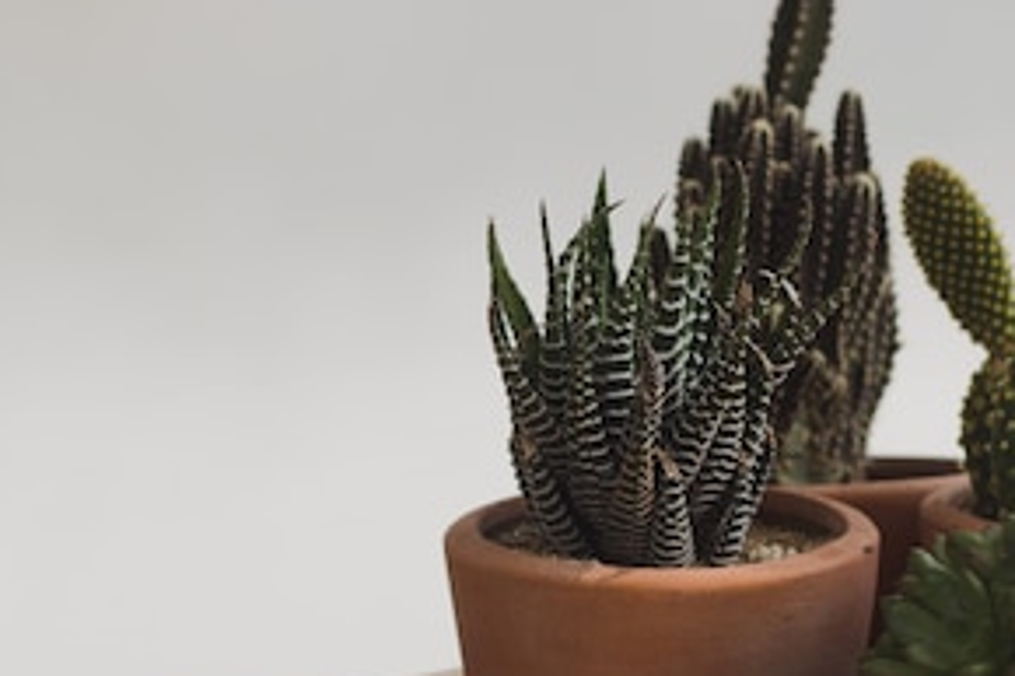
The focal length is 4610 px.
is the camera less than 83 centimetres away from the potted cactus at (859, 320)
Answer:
No
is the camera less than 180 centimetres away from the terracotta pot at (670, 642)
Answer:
Yes
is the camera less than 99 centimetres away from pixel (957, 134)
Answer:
No
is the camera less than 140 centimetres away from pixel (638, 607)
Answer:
Yes
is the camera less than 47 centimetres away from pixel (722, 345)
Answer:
No
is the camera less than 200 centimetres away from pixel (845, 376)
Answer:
Yes
